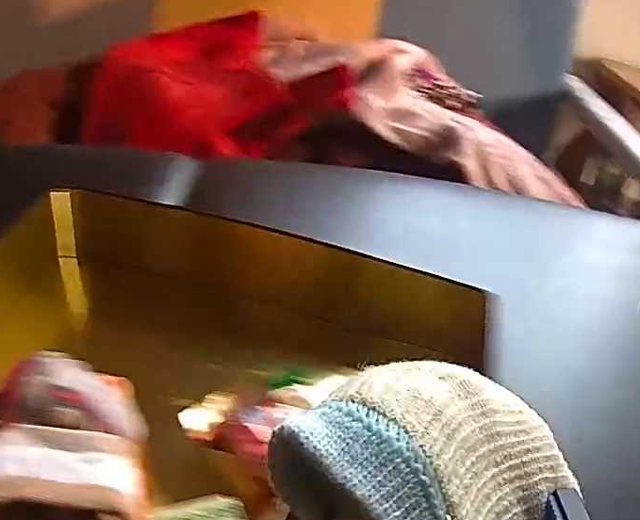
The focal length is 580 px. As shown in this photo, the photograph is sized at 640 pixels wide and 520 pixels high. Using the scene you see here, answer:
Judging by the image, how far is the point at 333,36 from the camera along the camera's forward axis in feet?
3.08

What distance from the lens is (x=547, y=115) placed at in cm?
99.4

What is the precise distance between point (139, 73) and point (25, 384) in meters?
0.62

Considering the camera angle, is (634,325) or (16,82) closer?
(634,325)

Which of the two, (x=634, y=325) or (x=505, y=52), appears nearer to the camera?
(x=634, y=325)

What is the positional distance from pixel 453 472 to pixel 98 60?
0.84 meters

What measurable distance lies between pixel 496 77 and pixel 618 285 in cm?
64.5

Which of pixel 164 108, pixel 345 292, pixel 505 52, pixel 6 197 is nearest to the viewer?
pixel 345 292

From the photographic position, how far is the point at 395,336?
1.062 ft

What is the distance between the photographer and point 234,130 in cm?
67.2

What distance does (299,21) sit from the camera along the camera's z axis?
0.93m

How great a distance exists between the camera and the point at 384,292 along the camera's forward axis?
0.31m

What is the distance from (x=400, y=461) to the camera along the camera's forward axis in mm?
86

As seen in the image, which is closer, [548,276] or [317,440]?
[317,440]

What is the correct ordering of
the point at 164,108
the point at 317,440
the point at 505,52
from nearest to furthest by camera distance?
the point at 317,440, the point at 164,108, the point at 505,52

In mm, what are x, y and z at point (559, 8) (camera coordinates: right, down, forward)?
(406, -474, 923)

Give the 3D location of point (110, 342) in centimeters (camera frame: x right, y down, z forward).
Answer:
(-11.9, 4.2, 30.9)

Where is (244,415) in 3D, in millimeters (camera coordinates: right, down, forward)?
(-31, 60, 221)

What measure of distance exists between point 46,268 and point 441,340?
0.24 meters

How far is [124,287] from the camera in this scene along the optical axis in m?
0.35

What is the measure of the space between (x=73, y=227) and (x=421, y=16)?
2.530ft

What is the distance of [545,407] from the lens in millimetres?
309

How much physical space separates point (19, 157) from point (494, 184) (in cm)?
49.6
